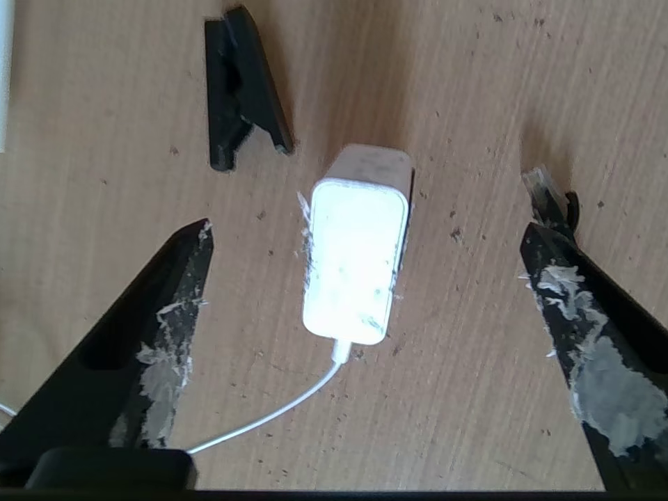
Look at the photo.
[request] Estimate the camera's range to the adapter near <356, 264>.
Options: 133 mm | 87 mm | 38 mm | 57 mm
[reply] 133 mm
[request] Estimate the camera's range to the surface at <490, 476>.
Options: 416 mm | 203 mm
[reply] 203 mm
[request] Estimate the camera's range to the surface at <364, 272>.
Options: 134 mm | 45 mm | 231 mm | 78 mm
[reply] 134 mm
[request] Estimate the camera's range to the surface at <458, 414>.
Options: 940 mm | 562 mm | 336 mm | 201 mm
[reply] 201 mm
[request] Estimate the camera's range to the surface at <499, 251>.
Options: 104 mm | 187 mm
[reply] 187 mm
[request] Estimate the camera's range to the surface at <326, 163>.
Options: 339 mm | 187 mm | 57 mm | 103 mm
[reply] 187 mm
